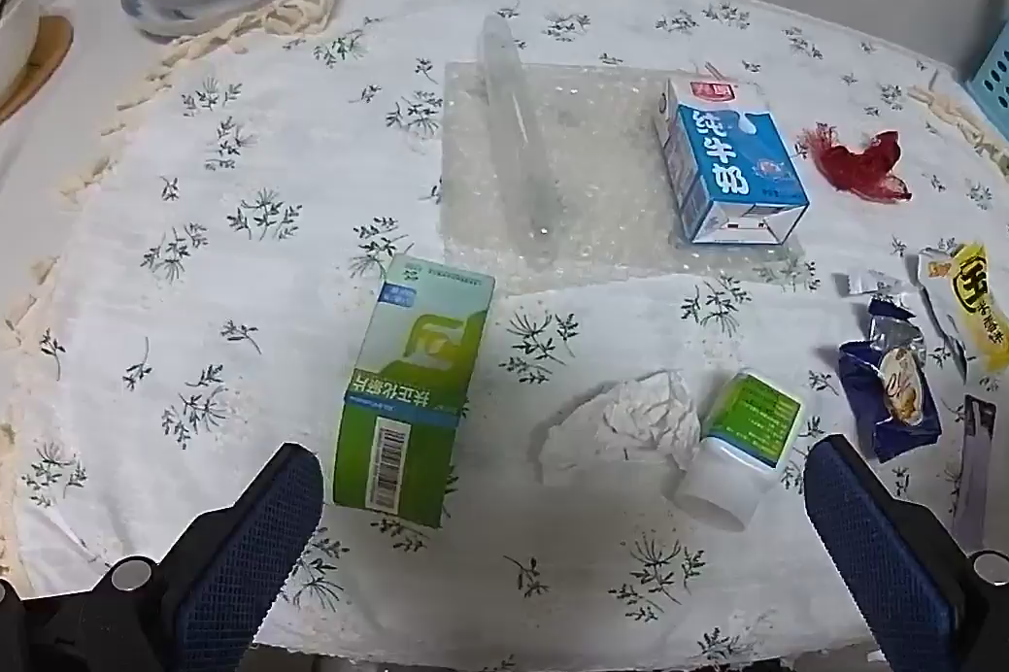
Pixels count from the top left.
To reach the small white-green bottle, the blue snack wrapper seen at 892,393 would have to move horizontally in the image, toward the left.
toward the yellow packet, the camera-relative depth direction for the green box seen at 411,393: farther
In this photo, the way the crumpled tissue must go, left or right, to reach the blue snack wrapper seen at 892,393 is right.
